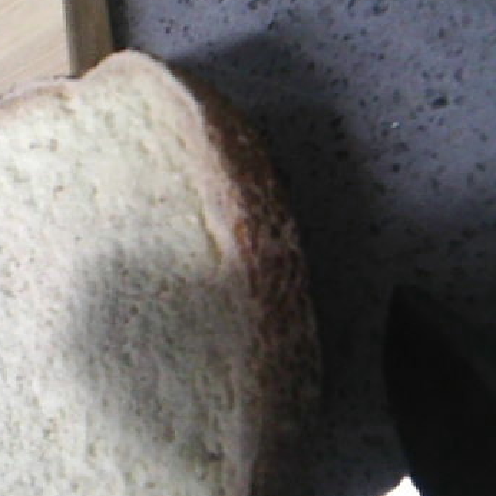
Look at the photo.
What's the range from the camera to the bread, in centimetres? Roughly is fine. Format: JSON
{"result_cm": 14}
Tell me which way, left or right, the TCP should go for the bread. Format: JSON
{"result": "left"}
